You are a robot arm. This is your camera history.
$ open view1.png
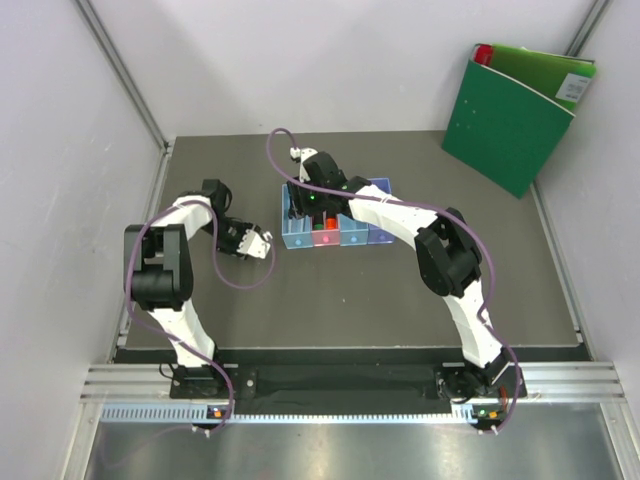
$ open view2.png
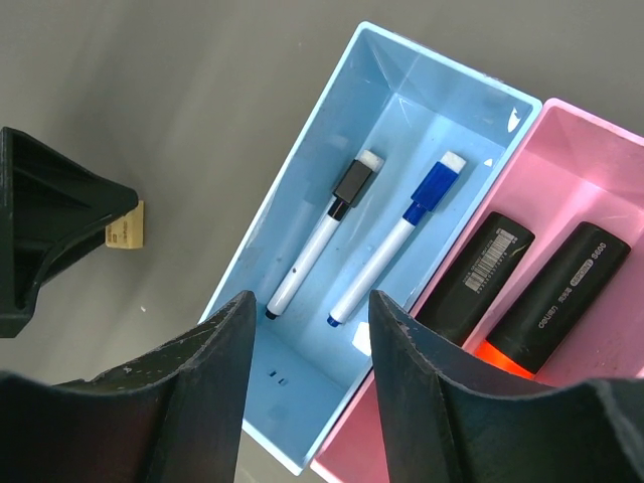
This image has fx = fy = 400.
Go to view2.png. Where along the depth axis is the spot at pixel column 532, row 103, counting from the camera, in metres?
About 0.130 m
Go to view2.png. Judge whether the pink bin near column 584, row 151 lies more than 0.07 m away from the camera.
Yes
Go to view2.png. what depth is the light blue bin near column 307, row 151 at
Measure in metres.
About 0.169 m
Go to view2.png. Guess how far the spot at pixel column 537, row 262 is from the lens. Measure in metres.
About 0.196 m
